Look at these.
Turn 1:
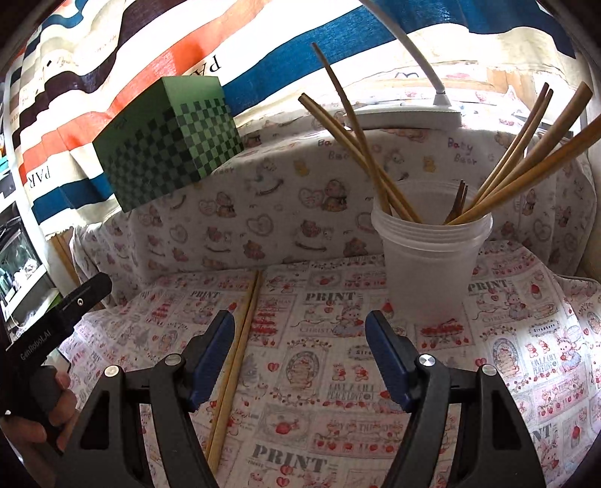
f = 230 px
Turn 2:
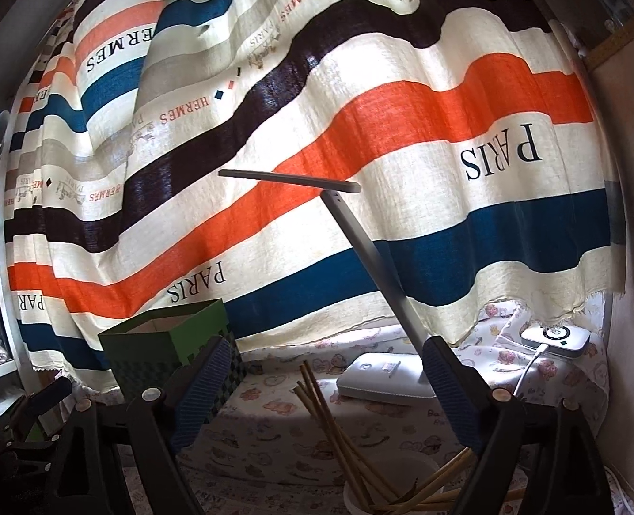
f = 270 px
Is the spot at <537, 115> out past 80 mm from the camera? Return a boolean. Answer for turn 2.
True
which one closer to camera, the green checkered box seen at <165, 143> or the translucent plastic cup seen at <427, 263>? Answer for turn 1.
The translucent plastic cup
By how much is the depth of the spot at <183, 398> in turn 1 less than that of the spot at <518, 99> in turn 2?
100 mm
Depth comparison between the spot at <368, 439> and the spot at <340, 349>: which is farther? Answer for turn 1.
The spot at <340, 349>
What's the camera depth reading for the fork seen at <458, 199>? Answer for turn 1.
134 mm
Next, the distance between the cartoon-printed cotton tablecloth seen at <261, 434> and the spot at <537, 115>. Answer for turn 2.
457 mm
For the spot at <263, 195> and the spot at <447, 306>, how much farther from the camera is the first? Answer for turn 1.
95 mm
